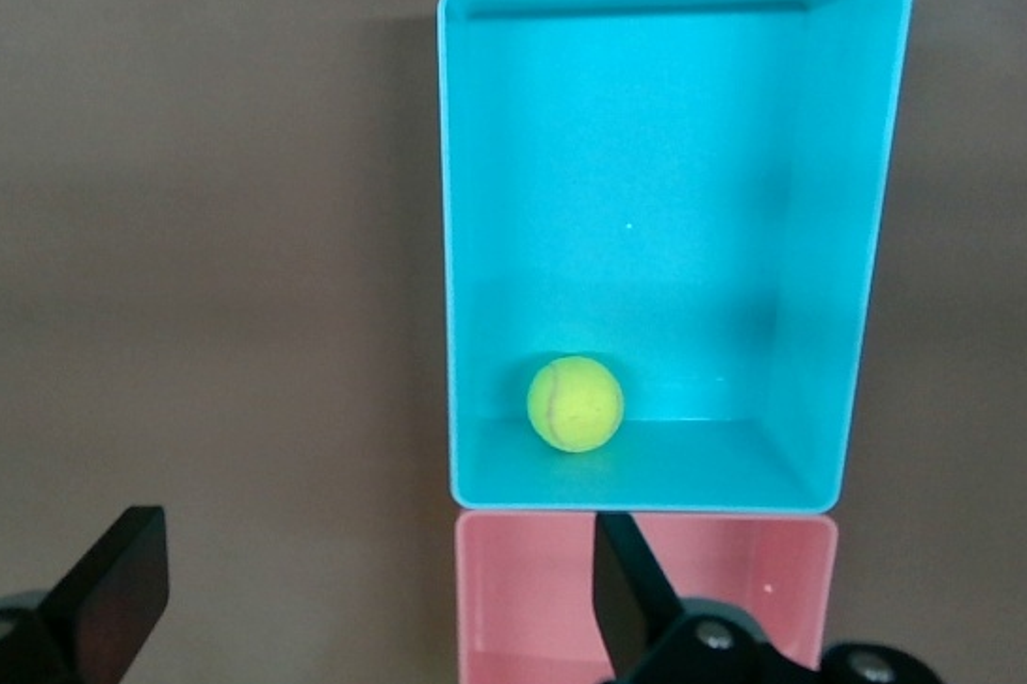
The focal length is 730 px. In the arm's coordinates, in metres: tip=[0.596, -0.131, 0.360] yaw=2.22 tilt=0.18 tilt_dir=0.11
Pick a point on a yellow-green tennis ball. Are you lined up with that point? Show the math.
Yellow-green tennis ball: pixel (573, 400)
Where the gripper would land: (455, 240)
Offset right in the picture ≈ 0.077 m
Offset up in the picture ≈ -0.120 m
Picture right, in the arm's axes = (cos(yaw), sin(yaw)) = (cos(2.22), sin(2.22)) = (-0.605, 0.797)
Picture up, in the arm's axes = (-sin(yaw), cos(yaw)) = (-0.797, -0.605)
Move = offset right * picture right + offset up * picture up = 0.077 * (-0.605, 0.797) + (-0.120) * (-0.797, -0.605) = (0.049, 0.134) m
Target = tip + move = (0.596, -0.131) + (0.049, 0.134) = (0.645, 0.003) m
Length of the move = sqrt(0.049^2 + 0.134^2) = 0.143 m
Lined up (within 0.02 m)? 0.143 >= 0.02, so no
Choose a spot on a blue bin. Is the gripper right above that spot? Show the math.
Blue bin: pixel (666, 142)
Where the gripper would land: (455, 240)
Offset right in the picture ≈ 0.136 m
Offset up in the picture ≈ 0.046 m
Picture right, in the arm's axes = (cos(yaw), sin(yaw)) = (cos(2.22), sin(2.22)) = (-0.605, 0.797)
Picture up, in the arm's axes = (-sin(yaw), cos(yaw)) = (-0.797, -0.605)
Move = offset right * picture right + offset up * picture up = 0.136 * (-0.605, 0.797) + 0.046 * (-0.797, -0.605) = (-0.119, 0.081) m
Target = tip + move = (0.596, -0.131) + (-0.119, 0.081) = (0.477, -0.050) m
Length of the move = sqrt((-0.119)^2 + 0.081^2) = 0.144 m
Lined up (within 0.02 m)? 0.144 >= 0.02, so no
